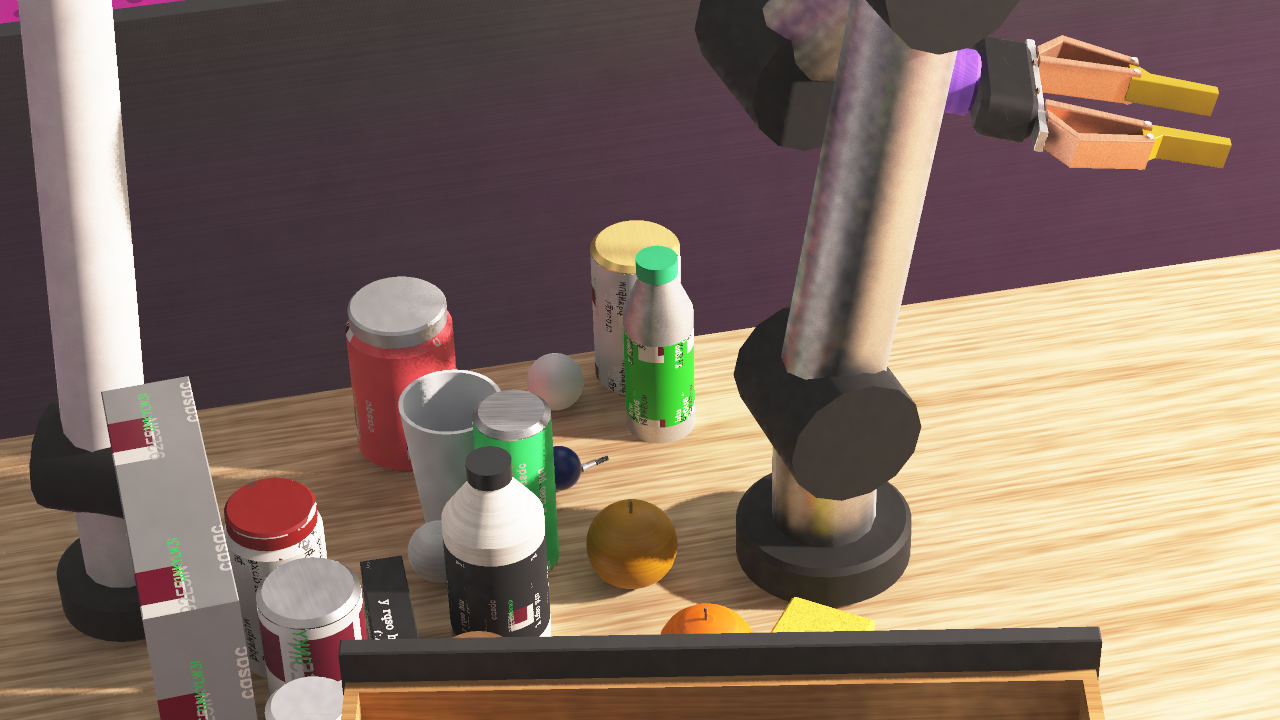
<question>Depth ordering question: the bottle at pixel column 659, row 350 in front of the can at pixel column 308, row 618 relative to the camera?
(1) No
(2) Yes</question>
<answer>1</answer>
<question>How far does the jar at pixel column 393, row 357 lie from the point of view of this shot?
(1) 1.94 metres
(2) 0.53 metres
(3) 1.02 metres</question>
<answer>1</answer>
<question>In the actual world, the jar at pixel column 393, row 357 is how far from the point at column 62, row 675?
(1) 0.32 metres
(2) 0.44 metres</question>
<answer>1</answer>
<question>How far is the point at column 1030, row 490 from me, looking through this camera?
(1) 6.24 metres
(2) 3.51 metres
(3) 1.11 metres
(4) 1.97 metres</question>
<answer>4</answer>
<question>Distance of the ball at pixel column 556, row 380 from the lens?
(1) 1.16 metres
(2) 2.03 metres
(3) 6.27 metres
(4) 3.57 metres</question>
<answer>2</answer>
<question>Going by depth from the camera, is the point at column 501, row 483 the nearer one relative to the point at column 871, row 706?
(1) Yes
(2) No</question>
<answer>2</answer>
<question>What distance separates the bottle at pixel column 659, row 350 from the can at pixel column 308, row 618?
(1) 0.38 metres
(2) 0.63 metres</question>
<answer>1</answer>
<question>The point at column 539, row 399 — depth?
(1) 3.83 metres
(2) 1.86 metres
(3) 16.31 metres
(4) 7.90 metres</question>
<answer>2</answer>
